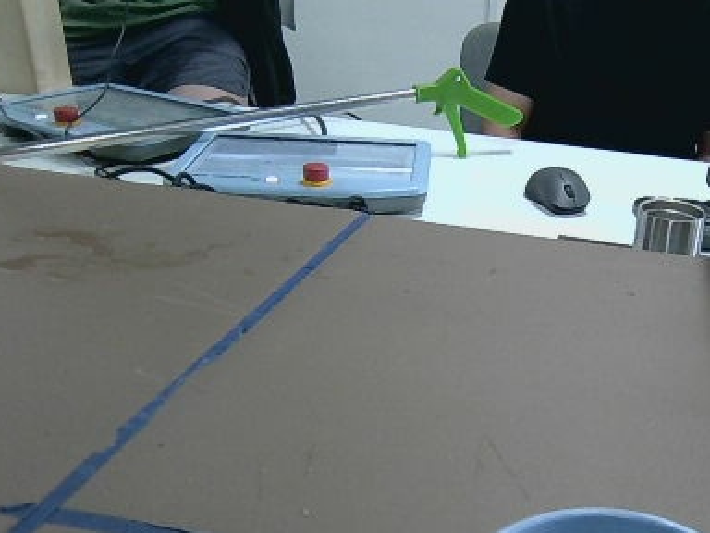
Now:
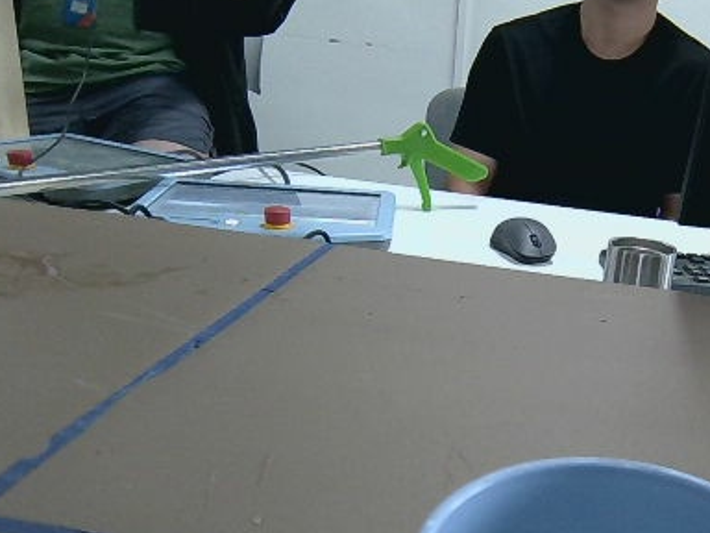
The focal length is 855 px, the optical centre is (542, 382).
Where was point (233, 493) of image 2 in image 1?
[284, 484]
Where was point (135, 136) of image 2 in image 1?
[175, 80]
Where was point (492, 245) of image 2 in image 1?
[527, 195]
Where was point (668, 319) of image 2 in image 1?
[695, 290]
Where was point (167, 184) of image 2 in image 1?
[208, 138]
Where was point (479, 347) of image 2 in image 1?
[510, 325]
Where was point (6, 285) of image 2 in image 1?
[65, 268]
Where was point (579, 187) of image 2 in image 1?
[615, 127]
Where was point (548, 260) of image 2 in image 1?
[582, 210]
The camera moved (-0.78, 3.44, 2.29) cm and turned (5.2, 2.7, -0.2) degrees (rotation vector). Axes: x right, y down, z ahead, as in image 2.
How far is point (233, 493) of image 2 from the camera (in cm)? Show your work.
In image 1: (284, 484)
Lens distortion: small
With the camera's turn undone = (284, 484) rotated by (-5.2, -2.7, 0.2) degrees = (235, 565)
Shift in y = 565 - 493 = 72 px
Pixels from centre = 565 - 382 = 183 px
Depth = (focal length * move down - pixels from centre * move ahead) / shift = (855 * 3.44 - 183 * 2.29) / 72 = (2941.2 - 419.07) / 72 = 2522.13 / 72 = 35.0 cm
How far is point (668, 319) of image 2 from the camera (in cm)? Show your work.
In image 1: (695, 290)
Lens distortion: small
With the camera's turn undone = (695, 290) rotated by (-5.2, -2.7, 0.2) degrees = (653, 369)
Shift in y = 369 - 319 = 50 px
Pixels from centre = 369 - 382 = -13 px
Depth = (focal length * move down - pixels from centre * move ahead) / shift = (855 * 3.44 - (-13) * 2.29) / 50 = (2941.2 - (-29.77)) / 50 = 2970.97 / 50 = 59.4 cm
